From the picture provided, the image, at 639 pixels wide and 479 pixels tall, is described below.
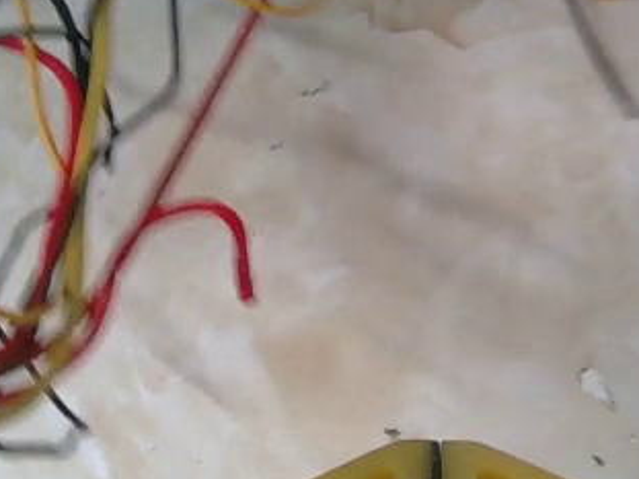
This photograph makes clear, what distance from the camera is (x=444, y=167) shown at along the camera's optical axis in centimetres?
22.1

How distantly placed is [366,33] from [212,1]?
0.071 m

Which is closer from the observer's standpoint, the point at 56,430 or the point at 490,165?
the point at 490,165

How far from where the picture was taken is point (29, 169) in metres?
0.308

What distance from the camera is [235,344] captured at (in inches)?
9.22

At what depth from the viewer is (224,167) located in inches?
10.29

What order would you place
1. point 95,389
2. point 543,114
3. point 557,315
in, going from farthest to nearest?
point 95,389 → point 543,114 → point 557,315

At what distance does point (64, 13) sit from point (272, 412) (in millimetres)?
190

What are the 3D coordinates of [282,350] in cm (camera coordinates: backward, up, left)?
(-22.6, -3.0, 0.9)

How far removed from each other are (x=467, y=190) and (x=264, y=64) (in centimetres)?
9.1

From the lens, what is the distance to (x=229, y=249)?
24.8 cm

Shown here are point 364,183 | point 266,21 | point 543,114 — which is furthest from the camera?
point 266,21

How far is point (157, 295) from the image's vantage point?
255mm

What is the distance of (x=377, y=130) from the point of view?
23.7 centimetres

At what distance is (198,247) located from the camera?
0.254 metres

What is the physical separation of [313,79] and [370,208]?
0.053 metres

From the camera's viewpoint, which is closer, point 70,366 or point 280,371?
point 280,371

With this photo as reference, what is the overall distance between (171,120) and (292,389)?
0.109m

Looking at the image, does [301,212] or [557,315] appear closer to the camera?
[557,315]

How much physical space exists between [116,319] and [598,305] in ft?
0.482

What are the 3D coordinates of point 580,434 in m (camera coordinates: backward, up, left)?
(-0.179, -0.044, -0.059)

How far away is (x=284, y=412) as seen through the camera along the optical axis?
0.219 metres

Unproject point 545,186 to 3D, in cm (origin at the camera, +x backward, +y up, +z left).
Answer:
(-20.4, 1.4, -5.9)
